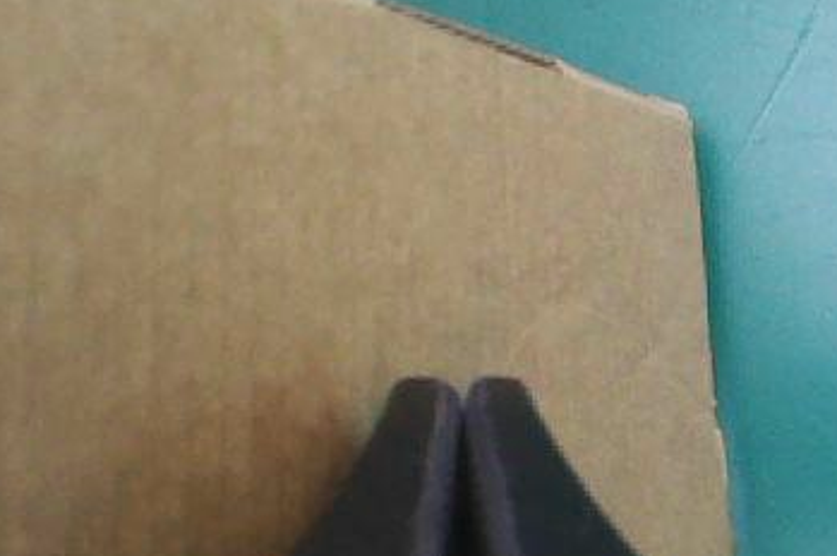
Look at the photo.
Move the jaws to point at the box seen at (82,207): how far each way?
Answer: I'd say 1.2 in to the left and 1.4 in up.
